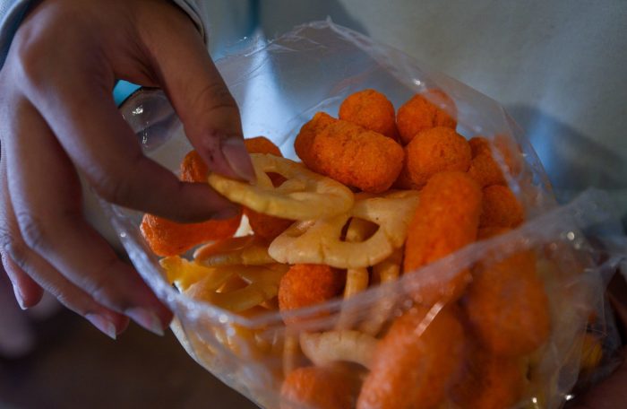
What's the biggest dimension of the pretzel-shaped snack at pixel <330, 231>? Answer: 4.3 cm
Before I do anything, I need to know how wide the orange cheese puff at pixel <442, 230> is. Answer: 1.8 cm
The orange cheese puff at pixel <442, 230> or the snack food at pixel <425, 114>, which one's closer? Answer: The orange cheese puff
